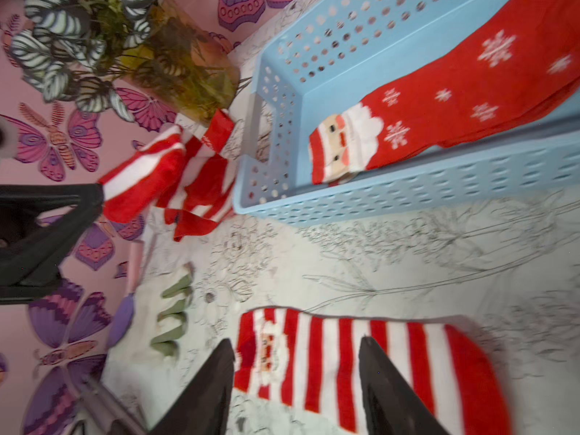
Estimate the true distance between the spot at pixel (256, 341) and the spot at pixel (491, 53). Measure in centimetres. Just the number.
33.3
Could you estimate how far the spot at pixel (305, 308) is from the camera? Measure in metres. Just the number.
0.259
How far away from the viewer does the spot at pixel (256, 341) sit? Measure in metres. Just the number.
0.283
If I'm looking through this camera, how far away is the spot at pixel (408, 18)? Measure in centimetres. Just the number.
25.0
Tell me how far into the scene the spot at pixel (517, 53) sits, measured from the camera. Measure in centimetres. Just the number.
17.1
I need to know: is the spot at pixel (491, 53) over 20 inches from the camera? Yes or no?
No
